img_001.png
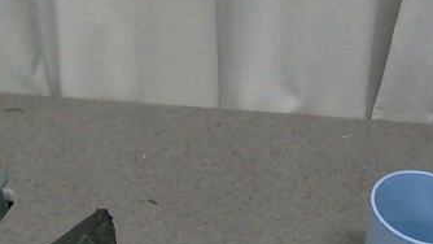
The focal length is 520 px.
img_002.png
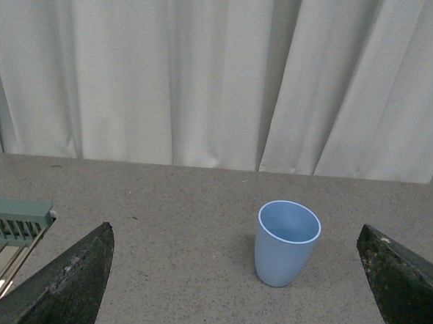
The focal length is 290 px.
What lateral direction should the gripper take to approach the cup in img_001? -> right
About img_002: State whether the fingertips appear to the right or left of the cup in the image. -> left
